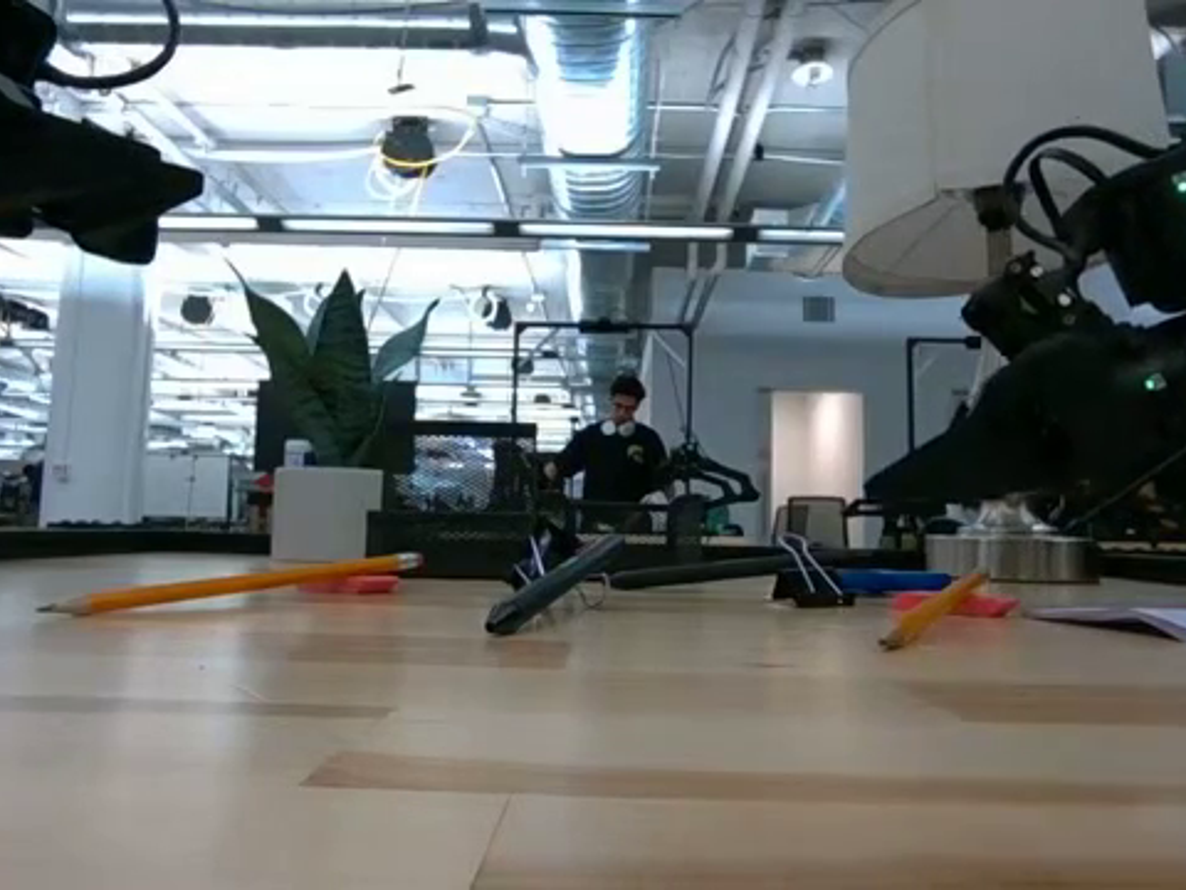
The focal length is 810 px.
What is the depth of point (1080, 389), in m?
0.325
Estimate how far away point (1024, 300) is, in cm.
38.7
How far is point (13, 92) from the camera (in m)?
0.347
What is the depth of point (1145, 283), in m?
0.396
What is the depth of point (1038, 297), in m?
0.380
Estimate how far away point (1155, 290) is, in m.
0.405
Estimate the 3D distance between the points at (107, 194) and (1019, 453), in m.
0.452
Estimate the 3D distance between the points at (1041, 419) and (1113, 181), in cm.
13.7
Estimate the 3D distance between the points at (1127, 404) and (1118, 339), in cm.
8.1
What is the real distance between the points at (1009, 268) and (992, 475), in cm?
10.3
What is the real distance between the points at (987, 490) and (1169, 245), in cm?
14.7
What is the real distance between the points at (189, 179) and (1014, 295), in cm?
40.2
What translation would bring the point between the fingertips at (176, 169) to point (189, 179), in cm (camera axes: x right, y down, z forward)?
-0.2, 0.0, 1.5
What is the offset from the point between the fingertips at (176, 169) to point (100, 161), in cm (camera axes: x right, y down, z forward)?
-2.1, 0.4, -2.2
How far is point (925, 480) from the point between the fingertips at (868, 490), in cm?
4.0
